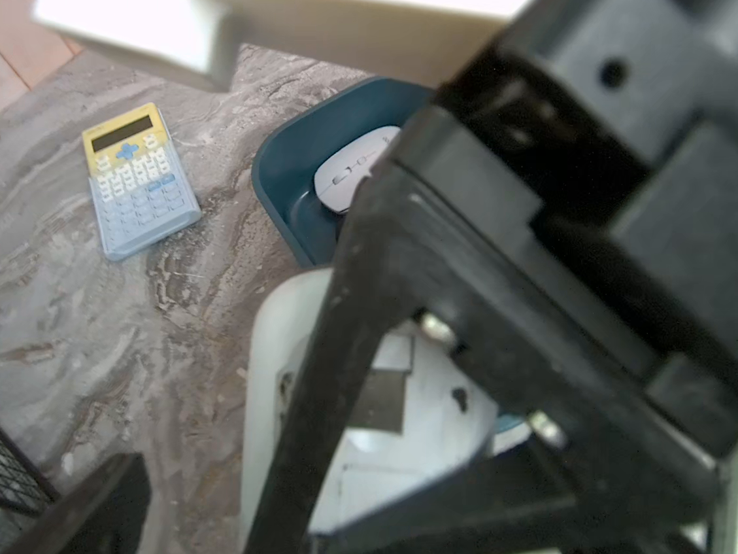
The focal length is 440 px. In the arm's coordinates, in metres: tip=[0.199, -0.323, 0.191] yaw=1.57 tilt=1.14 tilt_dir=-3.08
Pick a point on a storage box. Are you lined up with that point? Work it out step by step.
Storage box: at (294, 146)
Where the gripper would land if lowered straight down: (395, 534)
Offset right in the picture ≈ -0.060 m
Offset up in the picture ≈ 0.234 m
Picture right, in the arm's axes = (cos(yaw), sin(yaw)) = (cos(1.57), sin(1.57)) = (0.001, 1.000)
Picture up, in the arm's axes = (-sin(yaw), cos(yaw)) = (-1.000, 0.001)
Move = offset right × picture right + offset up × picture up = -0.060 × (0.001, 1.000) + 0.234 × (-1.000, 0.001) = (-0.234, -0.060) m
Target = tip + move = (0.199, -0.323) + (-0.234, -0.060) = (-0.035, -0.383) m
Distance to move = √((-0.234)² + (-0.060)²) = 0.242 m
Lined up (within 0.02 m)? 0.242 ≥ 0.02, so no
